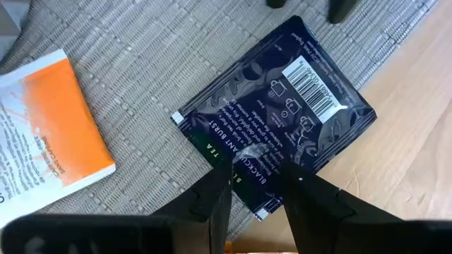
Input: Quick one: in the hand's frame, is the dark purple sachet seen at <278, 144> up or down from the tool line, and how far? Measure in centimetres.
Output: 1.5 cm up.
Input: Is the target, the dark purple sachet seen at <278, 144>, left or right of where the fingers are?
A: right
B: left
Output: A
Input: Where does the white-and-orange sachet seen at <49, 134> sit laterally compared with the fingertips?
A: 8.7 cm to the right
B: 8.7 cm to the left
Output: B
